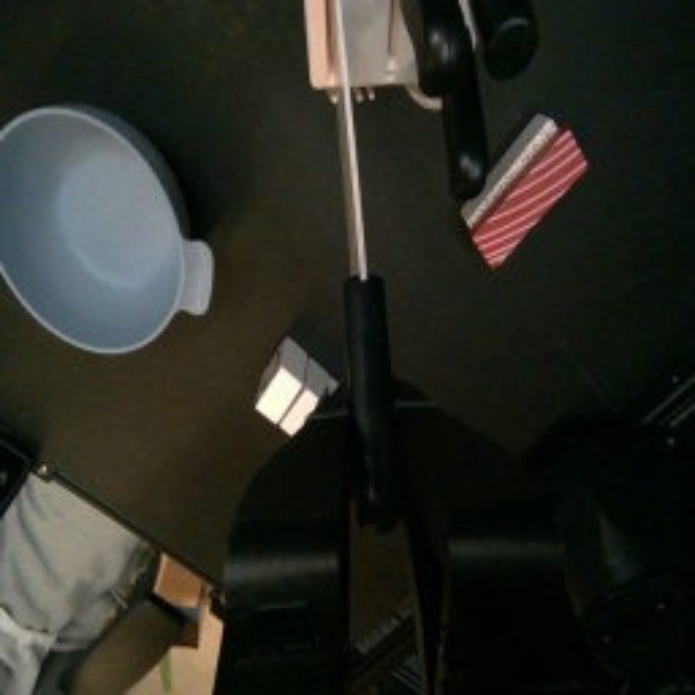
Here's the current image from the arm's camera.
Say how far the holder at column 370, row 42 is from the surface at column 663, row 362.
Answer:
Estimated: 13 in.
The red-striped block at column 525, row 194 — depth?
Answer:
It's roughly 11 in from the lens.
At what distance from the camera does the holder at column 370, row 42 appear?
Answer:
It's roughly 7 in from the lens.
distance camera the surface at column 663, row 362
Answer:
About 14 in from the camera.
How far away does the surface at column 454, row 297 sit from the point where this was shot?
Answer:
It's 13 in away.
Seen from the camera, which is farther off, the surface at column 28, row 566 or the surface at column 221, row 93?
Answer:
My answer is the surface at column 28, row 566.
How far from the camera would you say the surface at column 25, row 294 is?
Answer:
I'd say 11 in.
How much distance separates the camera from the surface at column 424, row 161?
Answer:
That's 12 in.
